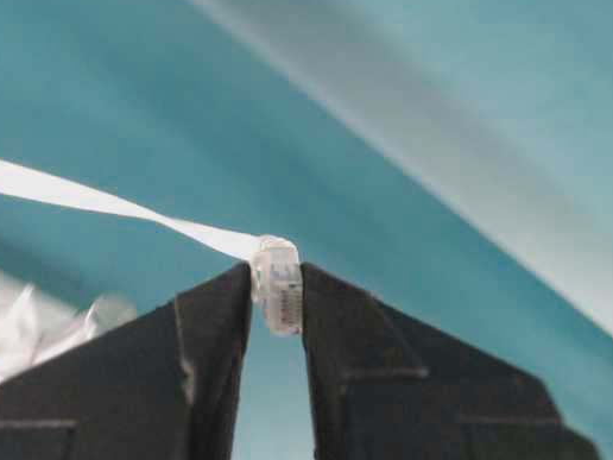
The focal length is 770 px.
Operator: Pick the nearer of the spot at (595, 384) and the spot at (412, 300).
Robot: The spot at (412, 300).
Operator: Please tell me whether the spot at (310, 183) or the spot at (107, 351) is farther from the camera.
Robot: The spot at (310, 183).
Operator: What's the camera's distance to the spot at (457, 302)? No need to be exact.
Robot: Roughly 0.36 m.
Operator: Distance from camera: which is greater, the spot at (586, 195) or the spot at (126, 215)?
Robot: The spot at (586, 195).
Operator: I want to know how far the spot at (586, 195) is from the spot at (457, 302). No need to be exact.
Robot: Roughly 0.08 m.
